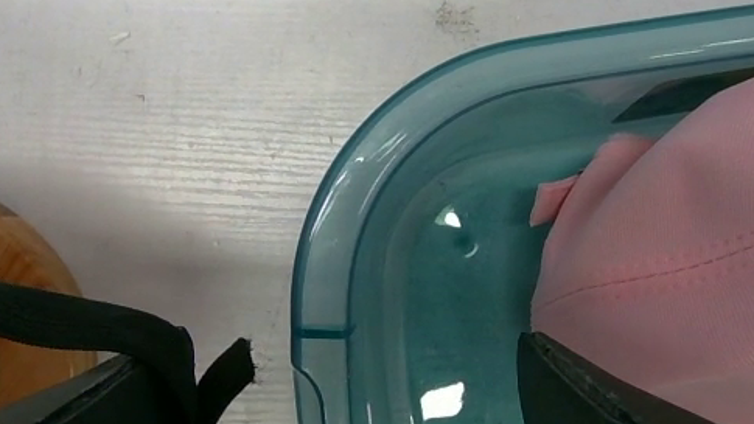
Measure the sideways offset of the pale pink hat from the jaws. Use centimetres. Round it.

Should be 9 centimeters to the right.

